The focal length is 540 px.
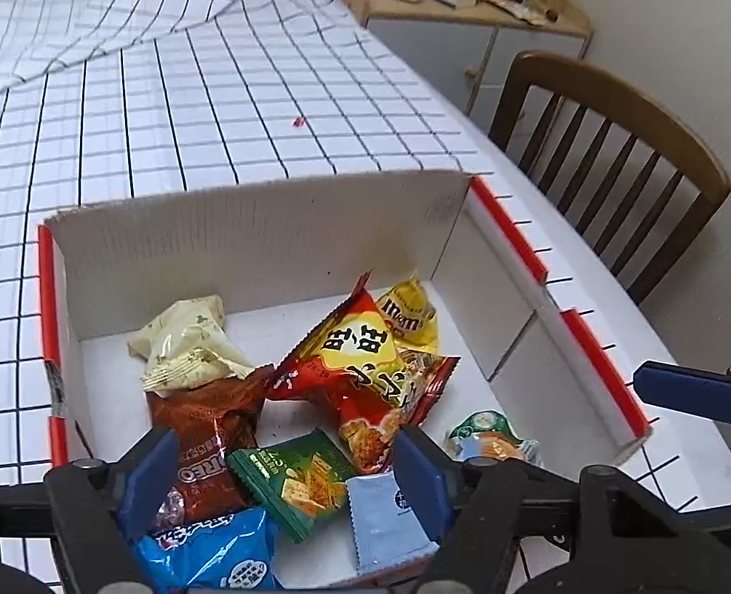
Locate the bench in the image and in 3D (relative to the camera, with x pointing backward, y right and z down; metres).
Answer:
(1, 229), at (-0.374, -0.298, -0.058)

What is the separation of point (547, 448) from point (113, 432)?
0.893 ft

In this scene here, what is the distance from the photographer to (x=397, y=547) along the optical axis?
0.270 meters

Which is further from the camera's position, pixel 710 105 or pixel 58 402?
pixel 710 105

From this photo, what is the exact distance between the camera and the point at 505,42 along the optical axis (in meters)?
0.957

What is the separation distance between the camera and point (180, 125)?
1.691ft

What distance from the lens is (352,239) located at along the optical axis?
36.9cm

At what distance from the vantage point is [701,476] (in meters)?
0.376

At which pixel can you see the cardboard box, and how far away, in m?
(263,229), 0.330 m

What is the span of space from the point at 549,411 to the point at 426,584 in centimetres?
28.9

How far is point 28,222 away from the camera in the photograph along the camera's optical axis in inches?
15.17

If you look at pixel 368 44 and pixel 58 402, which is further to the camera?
pixel 368 44

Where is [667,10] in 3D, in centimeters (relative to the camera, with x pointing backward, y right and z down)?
(-87.3, 63.7, -57.2)

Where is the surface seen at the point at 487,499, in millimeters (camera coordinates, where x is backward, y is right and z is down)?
(-89, 22, 35)

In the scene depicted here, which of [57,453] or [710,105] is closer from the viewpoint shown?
[57,453]

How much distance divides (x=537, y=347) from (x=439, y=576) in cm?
28.4

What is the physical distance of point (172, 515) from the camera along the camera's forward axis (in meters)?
0.242

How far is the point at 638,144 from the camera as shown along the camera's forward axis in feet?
3.011

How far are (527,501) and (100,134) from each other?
0.527 meters
